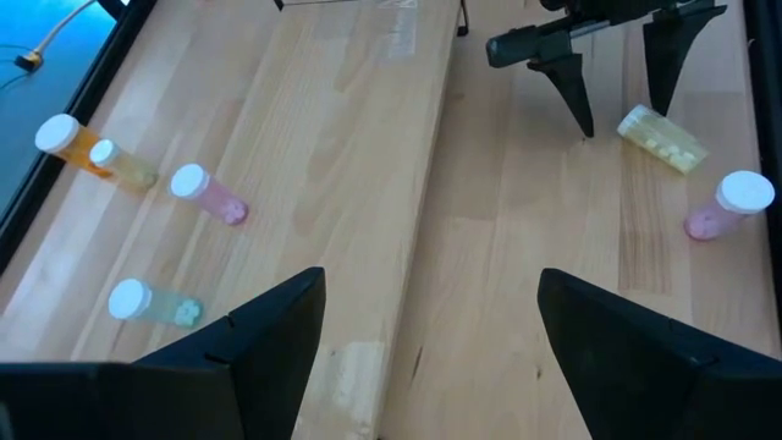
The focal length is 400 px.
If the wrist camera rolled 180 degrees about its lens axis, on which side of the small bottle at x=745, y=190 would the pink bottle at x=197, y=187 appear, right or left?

right

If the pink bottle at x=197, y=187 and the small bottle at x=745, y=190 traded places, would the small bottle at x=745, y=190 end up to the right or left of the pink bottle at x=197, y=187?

left

